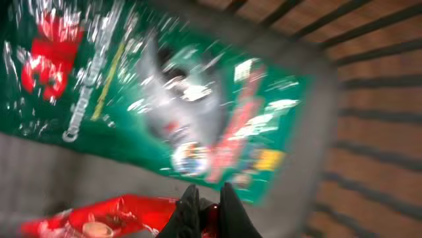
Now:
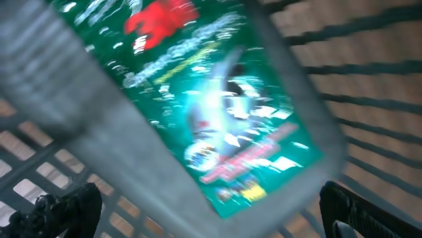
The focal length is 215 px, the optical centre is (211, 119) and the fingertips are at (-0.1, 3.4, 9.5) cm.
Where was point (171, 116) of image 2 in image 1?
[134, 141]
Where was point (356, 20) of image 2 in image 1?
out of view
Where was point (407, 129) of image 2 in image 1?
out of view
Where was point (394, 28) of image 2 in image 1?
out of view
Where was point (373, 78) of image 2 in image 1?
out of view
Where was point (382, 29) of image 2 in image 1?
out of view
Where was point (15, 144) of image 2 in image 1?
out of view
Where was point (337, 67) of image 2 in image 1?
out of view
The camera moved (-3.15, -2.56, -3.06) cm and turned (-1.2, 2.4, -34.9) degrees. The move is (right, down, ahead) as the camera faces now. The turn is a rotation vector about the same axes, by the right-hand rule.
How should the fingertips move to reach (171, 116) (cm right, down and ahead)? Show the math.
Same point in image 1: (134, 141)
Lens distortion: small
Corrected for the turn = (134, 141) rotated by (1.2, -2.4, 34.9) degrees = (127, 86)
Shift in x = 127 - 171 = -44 px
Pixels from centre = 127 - 211 = -84 px
Depth = (focal length * move right - pixels from centre * move ahead) / shift = (215 * (-3.15) - (-84) * (-3.06)) / (-44) = (-677.25 - 257.04) / (-44) = -934.29 / (-44) = 21.2 cm
Right of the camera = (x - centre x) * depth / focal length = (171 - 211) * 21.2 / 215 = -3.9 cm
Down from the camera = (y - centre y) * depth / focal length = (116 - 119) * 21.2 / 215 = -0.3 cm
From the fingertips = (right, down, depth) - fingertips = (-3.9, -0.3, 21.2) - (-0.1, 3.4, 9.5) = (-3.8, -3.7, 11.7) cm
Between the fingers? no
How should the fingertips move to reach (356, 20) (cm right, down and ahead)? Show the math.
Same point in image 1: out of view, so can't triangulate
Depth: about 13.7 cm
Right of the camera: about 9.4 cm
Down from the camera: about -6.4 cm
From the fingertips = (right, down, depth) - fingertips = (9.4, -6.4, 13.7) - (-0.1, 3.4, 9.5) = (9.5, -9.8, 4.2) cm
Between the fingers? no
